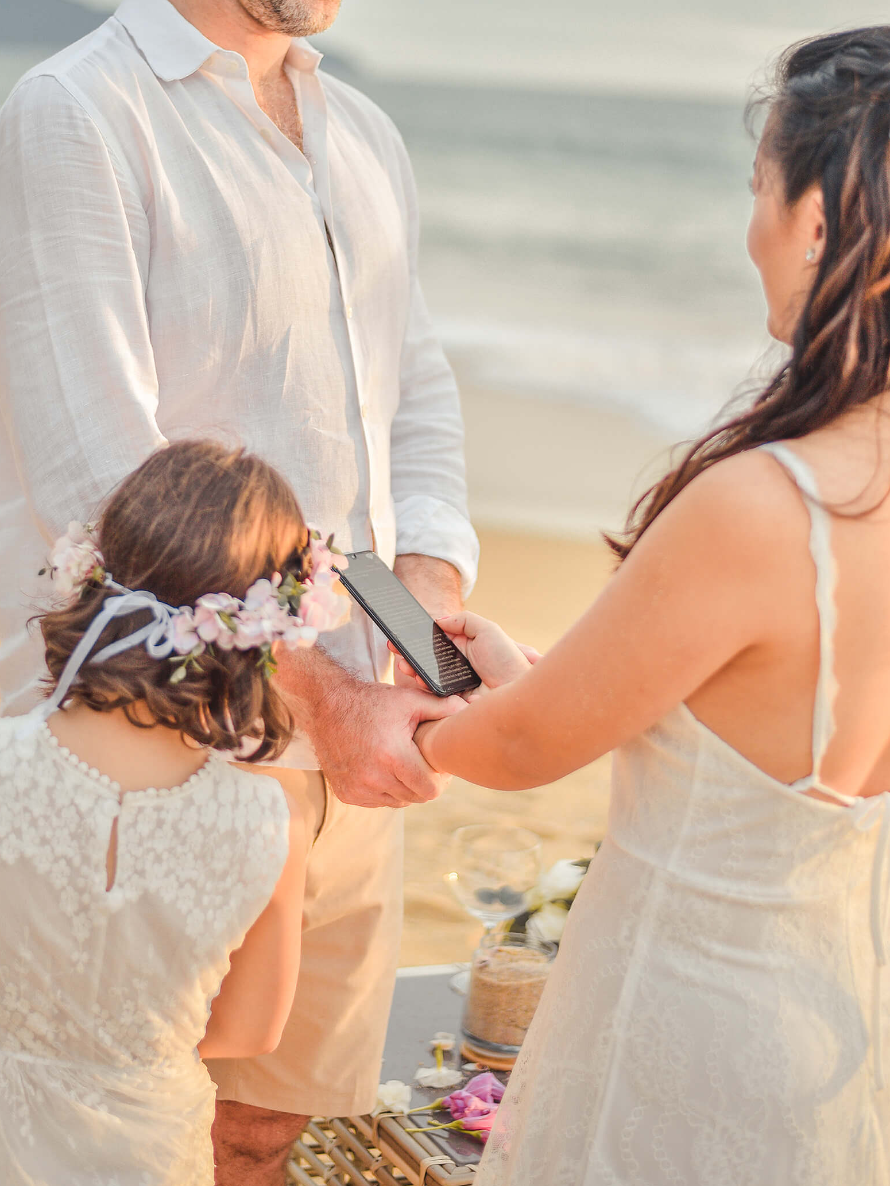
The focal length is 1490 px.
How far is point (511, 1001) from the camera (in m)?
2.62
